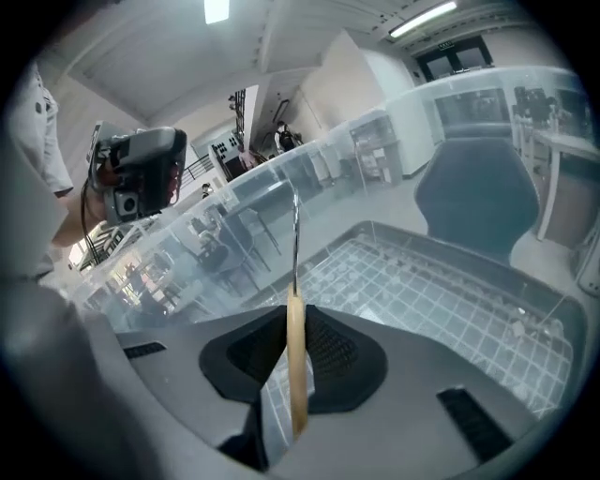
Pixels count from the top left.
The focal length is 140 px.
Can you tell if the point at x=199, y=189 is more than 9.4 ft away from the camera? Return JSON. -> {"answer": true}
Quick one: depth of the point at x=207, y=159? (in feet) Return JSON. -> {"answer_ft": 20.6}
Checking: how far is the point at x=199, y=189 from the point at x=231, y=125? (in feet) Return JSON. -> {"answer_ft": 13.2}
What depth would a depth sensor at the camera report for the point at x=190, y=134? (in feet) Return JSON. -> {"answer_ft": 15.4}
